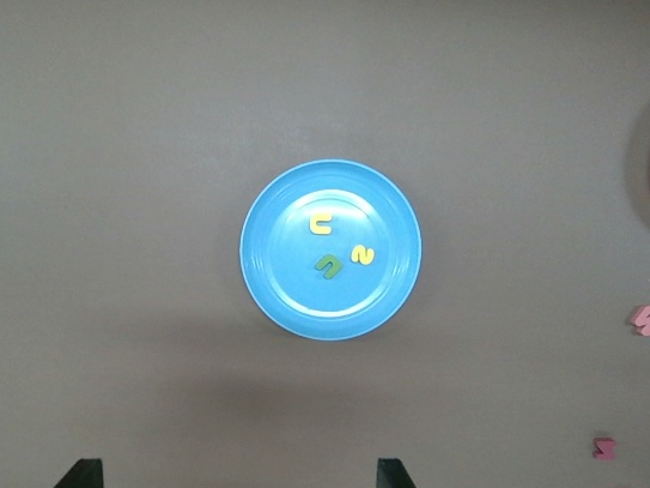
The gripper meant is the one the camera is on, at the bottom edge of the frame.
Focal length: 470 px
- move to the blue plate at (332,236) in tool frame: 8 cm to the right / 9 cm up / 37 cm forward.
